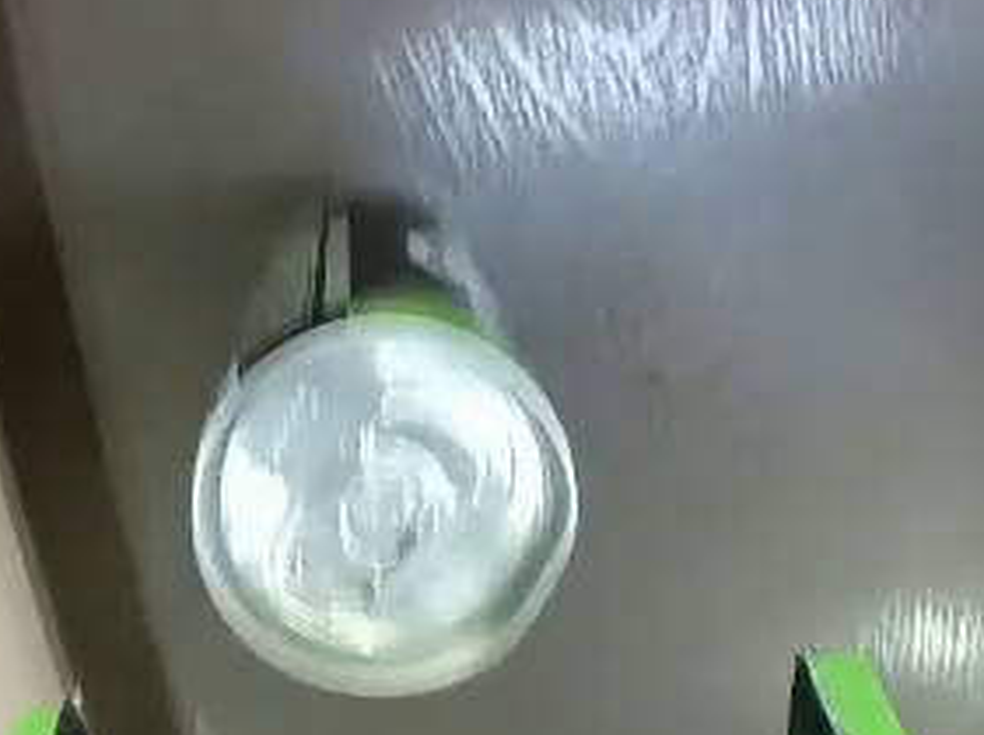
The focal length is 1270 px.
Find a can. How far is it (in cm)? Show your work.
Position in the image: (383, 467)
Opposite edges: (223, 396), (577, 521)
Span in pixels = sqrt((577 - 223)^2 + (521 - 396)^2) = 375 px
Real span ≈ 5.2 cm
Distance = focal length * real span / span in pixels = 1270 * 5.2 / 375 = 17.6 cm
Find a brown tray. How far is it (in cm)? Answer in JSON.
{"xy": [803, 176], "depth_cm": 28.6}
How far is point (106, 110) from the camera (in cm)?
26.9
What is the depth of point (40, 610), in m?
0.272
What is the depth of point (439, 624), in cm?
17.5
